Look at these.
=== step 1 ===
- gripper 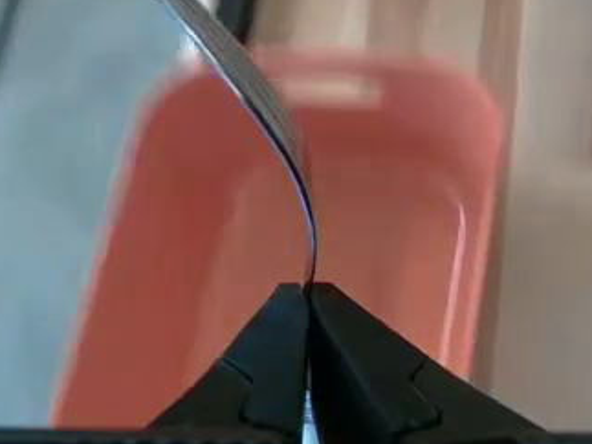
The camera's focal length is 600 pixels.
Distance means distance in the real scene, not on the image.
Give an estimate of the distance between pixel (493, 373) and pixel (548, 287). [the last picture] approx. 4.1 centimetres
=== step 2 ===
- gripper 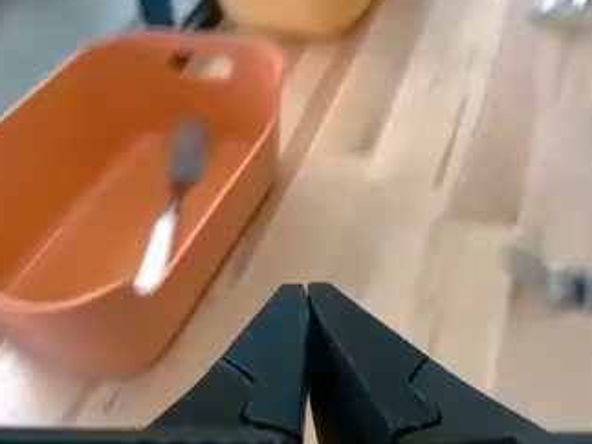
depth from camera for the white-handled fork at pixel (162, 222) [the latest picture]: approx. 34.8 centimetres
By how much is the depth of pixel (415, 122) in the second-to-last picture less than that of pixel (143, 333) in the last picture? 3.8 centimetres
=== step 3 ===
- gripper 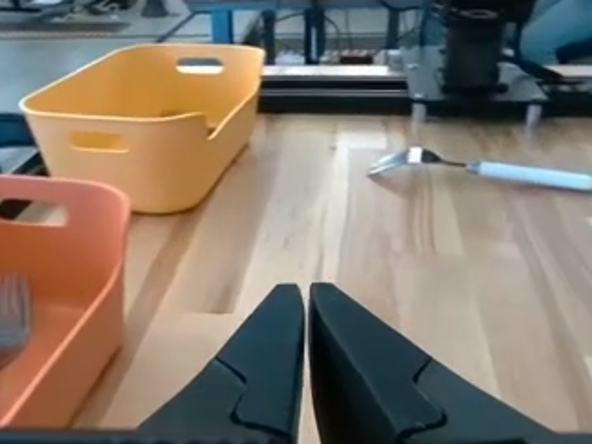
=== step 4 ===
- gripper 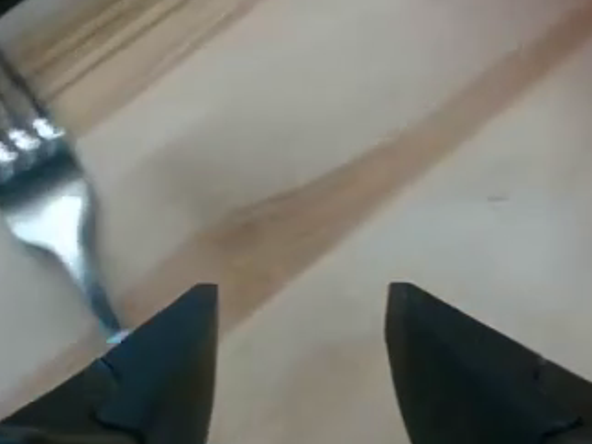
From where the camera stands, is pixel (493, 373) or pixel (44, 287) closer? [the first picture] pixel (493, 373)
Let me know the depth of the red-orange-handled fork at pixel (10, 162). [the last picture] approx. 12.9 centimetres
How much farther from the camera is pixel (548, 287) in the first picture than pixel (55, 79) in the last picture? 11.0 centimetres
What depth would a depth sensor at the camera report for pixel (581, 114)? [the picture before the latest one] approx. 58.8 centimetres
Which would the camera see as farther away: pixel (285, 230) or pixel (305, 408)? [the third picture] pixel (285, 230)
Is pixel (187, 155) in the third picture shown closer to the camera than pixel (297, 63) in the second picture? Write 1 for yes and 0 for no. 1
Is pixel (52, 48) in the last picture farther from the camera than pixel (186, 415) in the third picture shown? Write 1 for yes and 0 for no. 1
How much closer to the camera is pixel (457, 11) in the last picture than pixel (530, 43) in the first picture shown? 12.9 centimetres
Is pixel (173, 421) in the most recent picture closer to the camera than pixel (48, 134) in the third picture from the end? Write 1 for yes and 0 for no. 1
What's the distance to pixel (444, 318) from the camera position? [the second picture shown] approx. 29.0 centimetres
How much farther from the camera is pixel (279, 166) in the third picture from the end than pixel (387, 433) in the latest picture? 25.6 centimetres
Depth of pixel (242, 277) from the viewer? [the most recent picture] approx. 13.2 centimetres
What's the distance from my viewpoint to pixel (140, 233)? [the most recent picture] approx. 13.2 centimetres
